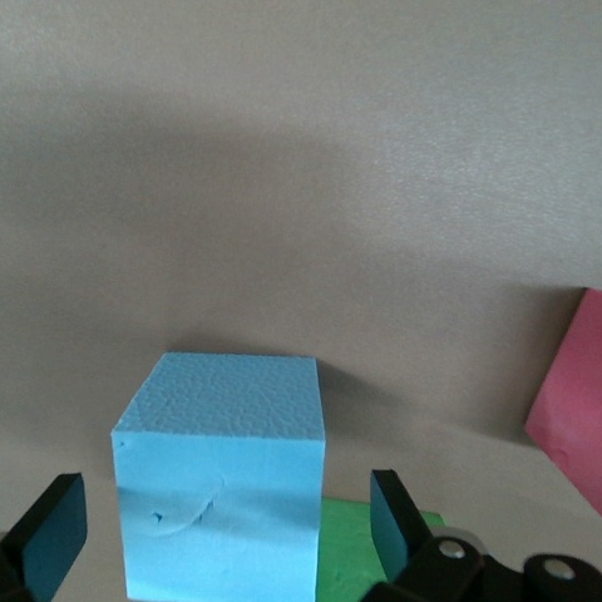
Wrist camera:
> How far should I advance the hand so its fingertips are level with the green block @ <358, 546>? Tell me briefly.
About 1.4 centimeters, forward only.
> how much do we shift the wrist sideways to center the fingers on the green block @ <358, 546>
Tell me briefly.
That's 4.8 centimeters right.
